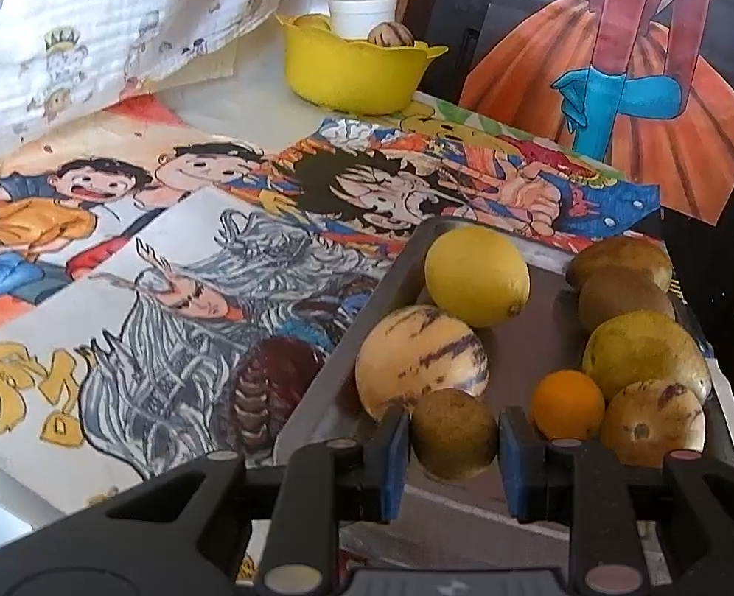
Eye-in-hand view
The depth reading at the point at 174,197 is 36.9 cm.
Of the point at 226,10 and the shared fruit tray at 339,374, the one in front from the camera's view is the shared fruit tray at 339,374.
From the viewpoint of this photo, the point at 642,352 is 23.7 cm away.
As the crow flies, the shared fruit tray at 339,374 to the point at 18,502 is 13.9 cm.
